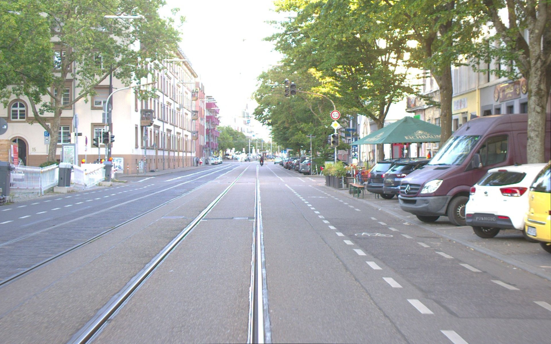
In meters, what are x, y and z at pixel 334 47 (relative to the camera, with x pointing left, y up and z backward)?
(-3.10, 6.15, -50.21)

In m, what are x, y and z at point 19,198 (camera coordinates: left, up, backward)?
(8.91, -1.04, -34.51)

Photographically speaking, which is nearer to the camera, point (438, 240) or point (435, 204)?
point (438, 240)

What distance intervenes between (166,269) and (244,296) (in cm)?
280

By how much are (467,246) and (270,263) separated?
18.4ft

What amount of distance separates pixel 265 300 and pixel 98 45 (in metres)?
62.0

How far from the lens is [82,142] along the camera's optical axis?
6775 centimetres

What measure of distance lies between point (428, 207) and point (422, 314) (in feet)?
42.8

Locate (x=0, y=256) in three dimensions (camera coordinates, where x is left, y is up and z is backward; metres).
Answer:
(4.29, -1.37, -15.45)

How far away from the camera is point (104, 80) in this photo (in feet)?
236

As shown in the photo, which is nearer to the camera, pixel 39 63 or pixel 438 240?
pixel 438 240

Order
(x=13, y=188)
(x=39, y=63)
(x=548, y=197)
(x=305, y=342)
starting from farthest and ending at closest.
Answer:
1. (x=39, y=63)
2. (x=13, y=188)
3. (x=548, y=197)
4. (x=305, y=342)

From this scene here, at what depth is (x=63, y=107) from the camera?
253 feet

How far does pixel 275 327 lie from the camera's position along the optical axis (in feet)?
29.1

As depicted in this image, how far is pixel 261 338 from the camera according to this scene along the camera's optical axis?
334 inches

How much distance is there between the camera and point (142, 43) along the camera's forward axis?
258ft

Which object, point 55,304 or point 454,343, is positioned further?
point 55,304

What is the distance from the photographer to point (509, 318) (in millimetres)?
9676

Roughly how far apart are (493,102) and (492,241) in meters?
27.6

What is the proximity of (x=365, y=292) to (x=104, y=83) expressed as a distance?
68.9 meters

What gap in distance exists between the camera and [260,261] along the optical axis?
14.5m

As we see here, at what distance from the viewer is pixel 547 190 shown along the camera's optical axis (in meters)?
15.2

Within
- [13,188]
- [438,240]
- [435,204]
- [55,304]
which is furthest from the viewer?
[13,188]
